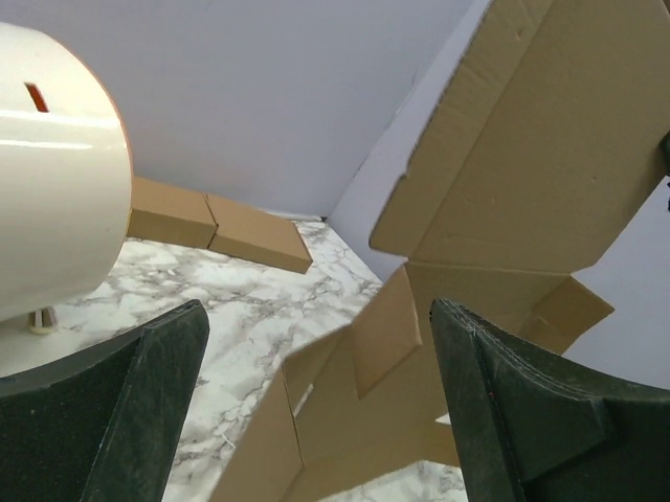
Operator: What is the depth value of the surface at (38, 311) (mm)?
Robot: Measured from the camera, the surface at (38, 311) is 396 millimetres away.
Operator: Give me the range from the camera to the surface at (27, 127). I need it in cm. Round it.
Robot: The estimated depth of the surface at (27, 127) from the camera is 27 centimetres.
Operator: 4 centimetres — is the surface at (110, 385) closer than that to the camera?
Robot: Nope.
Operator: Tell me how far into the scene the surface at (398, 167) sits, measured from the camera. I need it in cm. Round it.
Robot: The distance between the lens and the surface at (398, 167) is 99 centimetres.
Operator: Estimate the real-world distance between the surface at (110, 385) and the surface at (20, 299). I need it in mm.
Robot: The distance from the surface at (110, 385) to the surface at (20, 299) is 308 millimetres.
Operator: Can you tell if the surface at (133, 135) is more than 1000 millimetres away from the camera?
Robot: Nope.
